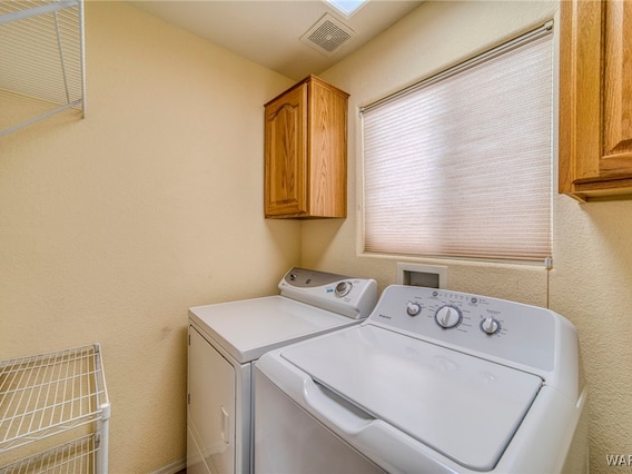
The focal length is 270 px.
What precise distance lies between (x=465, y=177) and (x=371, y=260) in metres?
0.65

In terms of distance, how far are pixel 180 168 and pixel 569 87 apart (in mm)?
1644

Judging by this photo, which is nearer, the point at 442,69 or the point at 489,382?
the point at 489,382

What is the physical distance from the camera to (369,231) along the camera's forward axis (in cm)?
165

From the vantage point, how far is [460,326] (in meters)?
0.96

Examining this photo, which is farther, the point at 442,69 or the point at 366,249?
the point at 366,249

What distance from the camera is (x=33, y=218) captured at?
1.14 metres

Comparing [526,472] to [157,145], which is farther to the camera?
[157,145]

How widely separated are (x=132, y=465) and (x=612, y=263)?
2230mm

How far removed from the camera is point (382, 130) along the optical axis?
1585 millimetres

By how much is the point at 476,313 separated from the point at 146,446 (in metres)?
1.74

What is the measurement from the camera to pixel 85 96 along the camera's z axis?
1147 mm

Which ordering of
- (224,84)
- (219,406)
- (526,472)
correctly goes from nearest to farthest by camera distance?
1. (526,472)
2. (219,406)
3. (224,84)

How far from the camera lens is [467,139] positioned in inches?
48.4

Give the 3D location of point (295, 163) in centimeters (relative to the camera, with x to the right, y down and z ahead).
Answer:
(-13, -45, 161)

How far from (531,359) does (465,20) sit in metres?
1.41

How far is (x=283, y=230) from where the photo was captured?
200 cm

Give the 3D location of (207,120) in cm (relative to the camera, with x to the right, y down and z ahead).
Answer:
(-66, -71, 161)

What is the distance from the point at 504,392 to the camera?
25.9 inches

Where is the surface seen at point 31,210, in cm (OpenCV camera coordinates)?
(-124, -11, 114)

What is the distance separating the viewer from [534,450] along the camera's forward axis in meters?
0.49

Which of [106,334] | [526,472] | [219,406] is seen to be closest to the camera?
[526,472]

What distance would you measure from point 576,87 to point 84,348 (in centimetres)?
205
